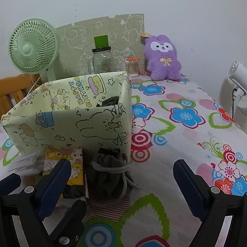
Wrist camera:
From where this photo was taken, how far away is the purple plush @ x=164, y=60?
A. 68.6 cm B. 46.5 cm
B
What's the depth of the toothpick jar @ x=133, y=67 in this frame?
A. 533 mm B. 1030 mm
A
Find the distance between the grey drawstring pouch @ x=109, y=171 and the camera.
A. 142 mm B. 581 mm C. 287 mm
A
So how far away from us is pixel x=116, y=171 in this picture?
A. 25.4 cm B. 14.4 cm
B
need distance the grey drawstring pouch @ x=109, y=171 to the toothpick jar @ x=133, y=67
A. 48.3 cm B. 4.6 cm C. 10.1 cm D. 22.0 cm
A
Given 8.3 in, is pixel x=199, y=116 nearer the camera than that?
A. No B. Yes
A
